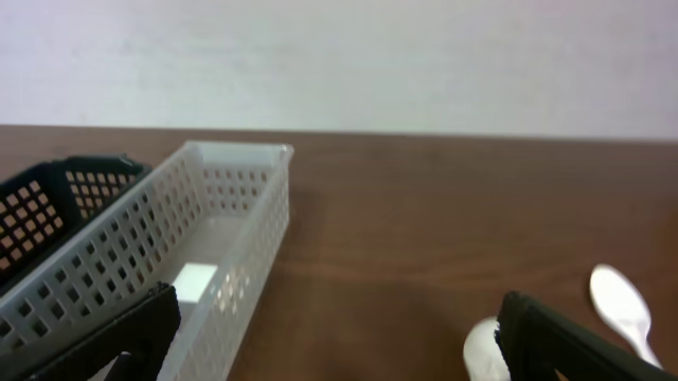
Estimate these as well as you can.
Suppose the black basket at pixel (65, 189) gets nudged to the right in the picture; would it end up more centred?
[A] yes
[B] no
Answer: A
If the left and right halves of the photo were swapped, would the part of the black basket at pixel (65, 189) end up in the left half?
[A] no
[B] yes
Answer: A
